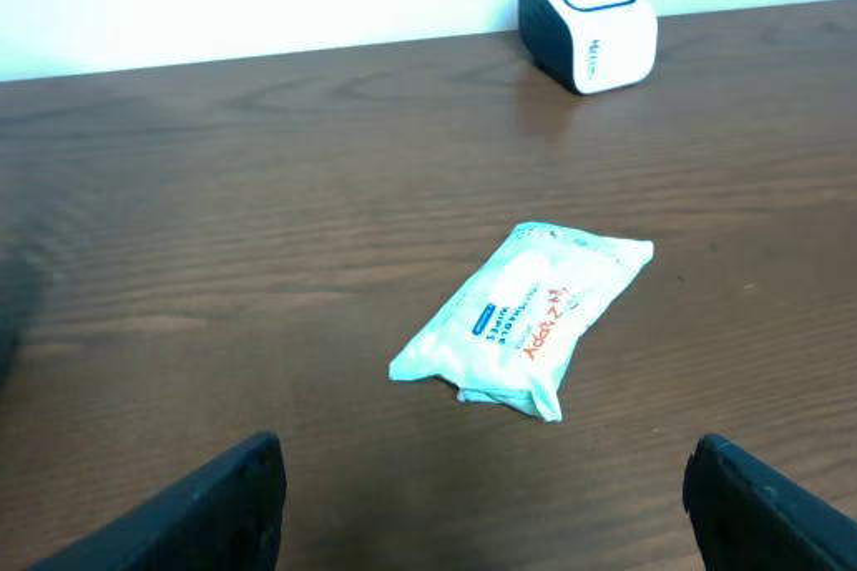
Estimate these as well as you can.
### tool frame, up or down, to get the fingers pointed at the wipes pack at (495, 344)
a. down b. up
a

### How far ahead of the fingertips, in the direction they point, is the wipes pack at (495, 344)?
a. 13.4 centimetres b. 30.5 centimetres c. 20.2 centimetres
a

